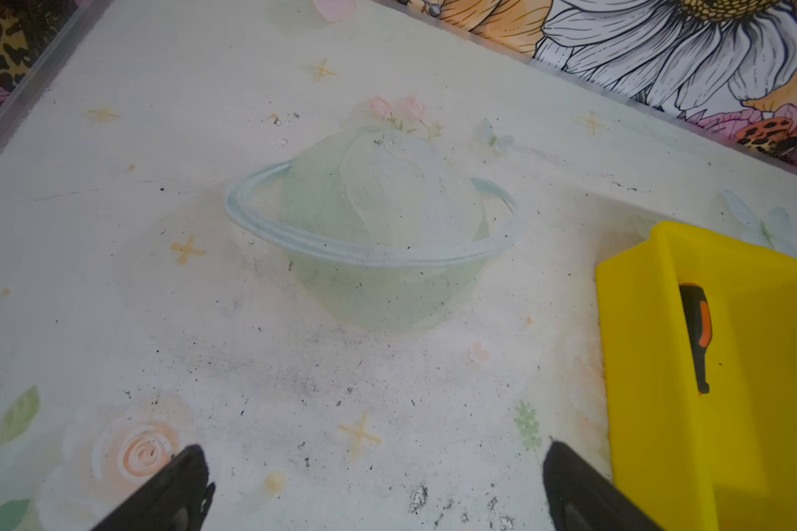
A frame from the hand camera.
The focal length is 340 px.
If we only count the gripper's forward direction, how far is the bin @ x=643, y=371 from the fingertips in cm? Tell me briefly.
14.6 centimeters ahead.
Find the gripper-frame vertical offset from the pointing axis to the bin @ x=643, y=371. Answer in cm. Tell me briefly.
Shift 10.1 centimeters down.
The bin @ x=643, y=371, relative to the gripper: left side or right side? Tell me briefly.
Right, that's it.
